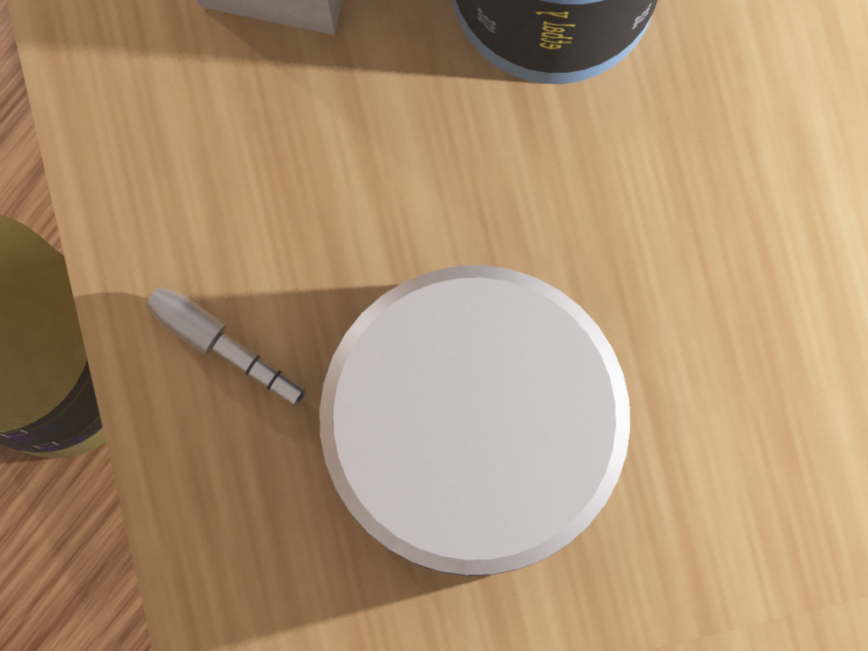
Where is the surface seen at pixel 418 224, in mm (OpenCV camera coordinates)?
(-5, -29, 667)

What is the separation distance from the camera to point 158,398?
0.66 metres

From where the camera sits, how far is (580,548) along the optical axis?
656mm

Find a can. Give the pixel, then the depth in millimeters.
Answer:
[474, 420], 625 millimeters

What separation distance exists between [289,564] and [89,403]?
0.24 metres

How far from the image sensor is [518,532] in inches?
24.46

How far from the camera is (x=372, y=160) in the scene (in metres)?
0.67

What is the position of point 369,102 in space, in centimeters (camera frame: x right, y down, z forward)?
(-1.9, -6.5, 67.1)

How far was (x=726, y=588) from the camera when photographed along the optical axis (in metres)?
0.65

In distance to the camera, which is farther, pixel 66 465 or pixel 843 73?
pixel 66 465

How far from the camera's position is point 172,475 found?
0.66 metres

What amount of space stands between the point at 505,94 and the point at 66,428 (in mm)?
289

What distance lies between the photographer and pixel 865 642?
0.65 metres

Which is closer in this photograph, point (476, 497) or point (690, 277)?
point (476, 497)

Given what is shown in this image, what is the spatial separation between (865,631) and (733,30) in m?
0.18

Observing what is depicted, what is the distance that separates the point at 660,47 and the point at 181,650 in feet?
0.73

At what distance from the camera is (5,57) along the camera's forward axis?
3.278 feet

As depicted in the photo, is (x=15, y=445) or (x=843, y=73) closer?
(x=843, y=73)
